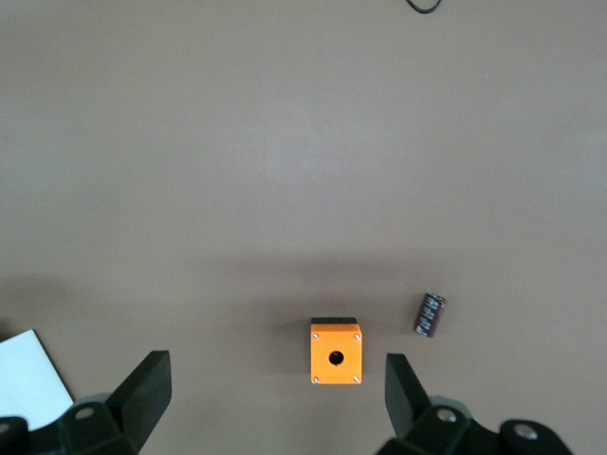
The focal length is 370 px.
<question>Depth of pixel (586, 26) from the viewer, in m? Reply in plain English.</question>
<answer>Looking through the camera, pixel (586, 26) is about 0.532 meters away.</answer>
<question>What's the z-distance of pixel (202, 55) from the camera, in m? Reply in plain English.</question>
<answer>Pixel (202, 55) has a depth from the camera of 0.543 meters.</answer>
<question>how far away is pixel (59, 404) from pixel (586, 26)
Use m. Reply in plain English.</question>
<answer>The estimated distance from pixel (59, 404) to pixel (586, 26) is 0.977 meters.</answer>
<question>How far away from the viewer does pixel (59, 404) sit, in m? Reply in plain English.</question>
<answer>As far as I can tell, pixel (59, 404) is 0.567 meters from the camera.</answer>
<question>How far off is pixel (263, 160) from whoever took this picture, in m? Reply in plain English.</question>
<answer>Pixel (263, 160) lies at roughly 0.557 meters from the camera.</answer>
<question>Tell me if pixel (459, 140) is nearer to the camera than 1 meter. Reply YES or NO.</question>
<answer>YES</answer>
<question>Are the camera and pixel (117, 132) less than 0.95 meters apart? Reply YES or NO.</question>
<answer>YES</answer>
<question>If I'm looking through this camera, how far away is pixel (187, 248), in m? Reply in plain English.</question>
<answer>The photo places pixel (187, 248) at a depth of 0.572 meters.</answer>
